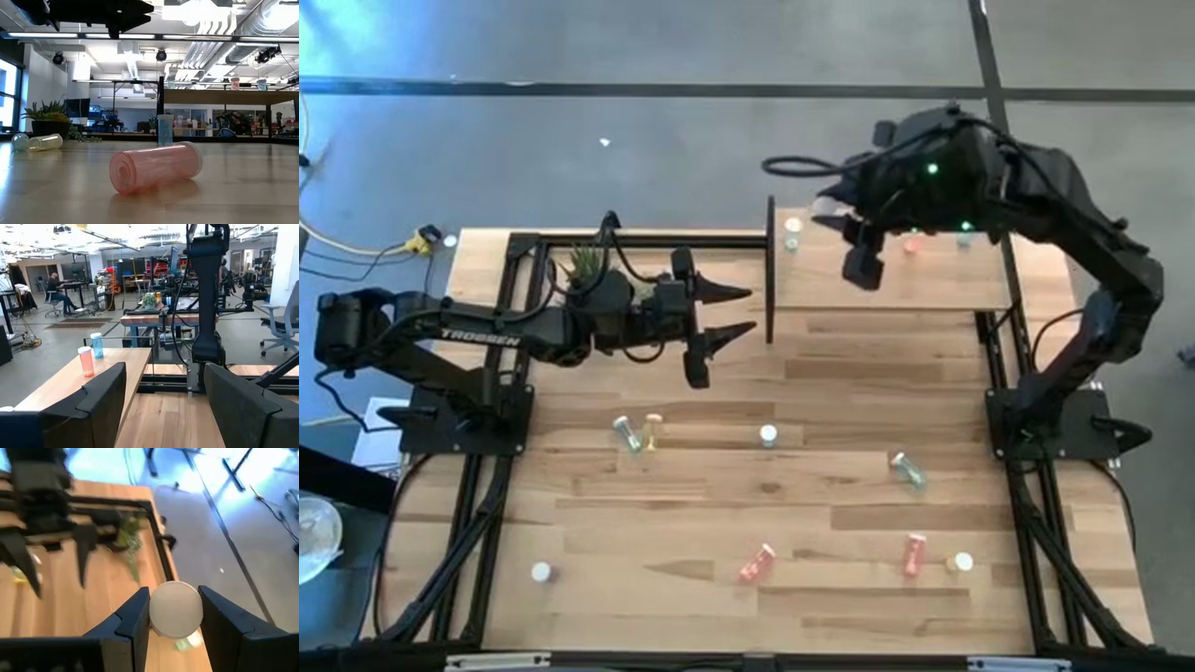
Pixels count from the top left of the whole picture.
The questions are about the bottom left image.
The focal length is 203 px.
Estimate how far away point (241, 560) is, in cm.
214.1
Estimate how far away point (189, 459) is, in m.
3.037
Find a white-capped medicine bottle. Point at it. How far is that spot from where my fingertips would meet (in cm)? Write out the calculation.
Where the fingertips would meet: at (175, 594), depth ≈ 10.9 cm
White-capped medicine bottle: at (175, 611), depth ≈ 9.2 cm
Forward = object depth − fingertip depth = 9.2 − 10.9 = -1.7 cm
Right of the fingertips ≈ -0.2 cm
Down from the fingertips ≈ 0.5 cm
Total distance = √(forward² + right² + down²) = √((-1.7)² + (-0.2)² + 0.5²) = 1.8 cm
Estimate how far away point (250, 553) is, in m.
2.255
